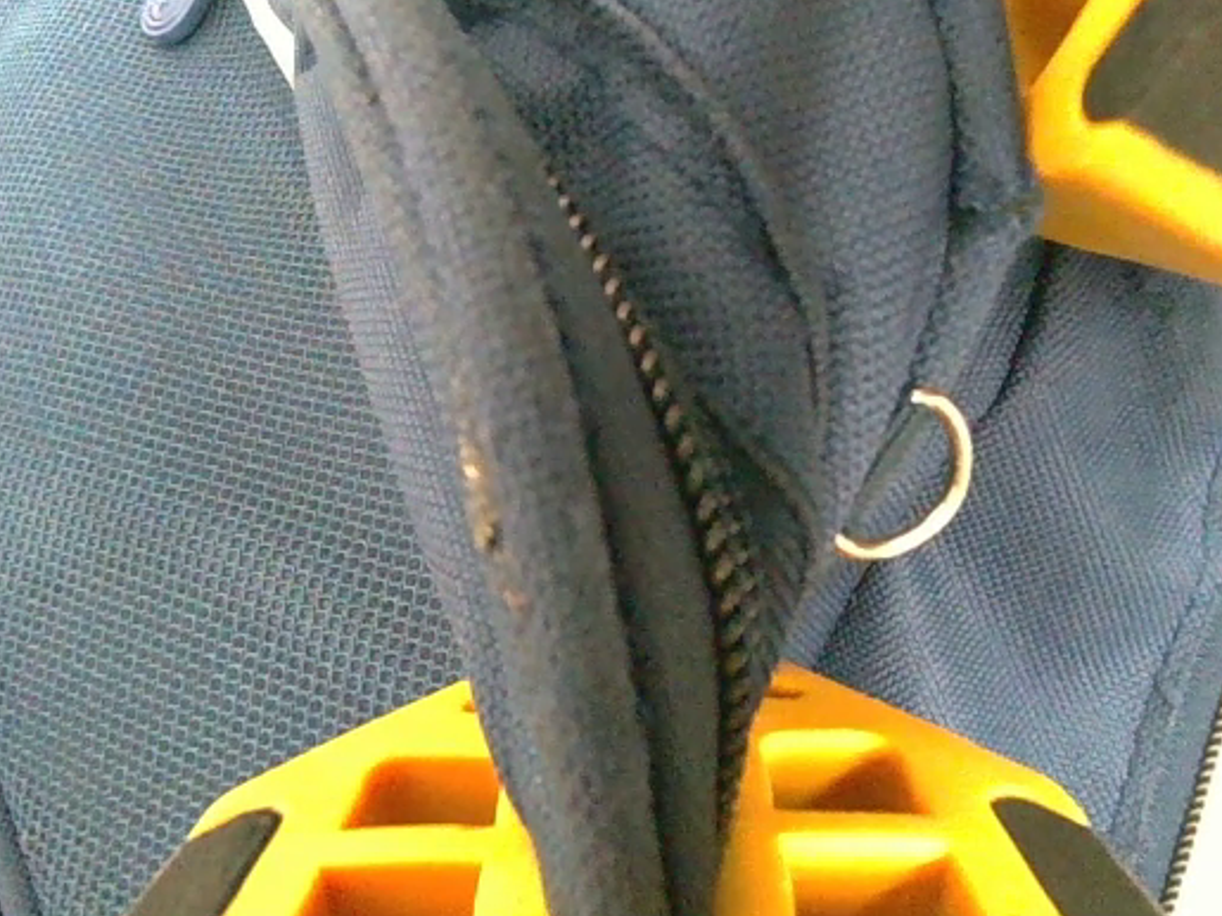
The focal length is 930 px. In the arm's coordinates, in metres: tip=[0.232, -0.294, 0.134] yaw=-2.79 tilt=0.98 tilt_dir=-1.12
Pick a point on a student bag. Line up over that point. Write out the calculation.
Student bag: pixel (105, 383)
Going straight down, the gripper lands at: (624, 689)
Offset right in the picture ≈ -0.084 m
Offset up in the picture ≈ 0.049 m
Picture right, in the arm's axes = (cos(yaw), sin(yaw)) = (cos(-2.79), sin(-2.79)) = (-0.939, -0.344)
Picture up, in the arm's axes = (-sin(yaw), cos(yaw)) = (0.344, -0.939)
Move = offset right × picture right + offset up × picture up = -0.084 × (-0.939, -0.344) + 0.049 × (0.344, -0.939) = (0.096, -0.017) m
New position = tip + move = (0.232, -0.294) + (0.096, -0.017) = (0.328, -0.311) m
Distance to move = √(0.096² + (-0.017)²) = 0.097 m
Lined up before moving (within 0.02 m)? 0.097 ≥ 0.02, so no
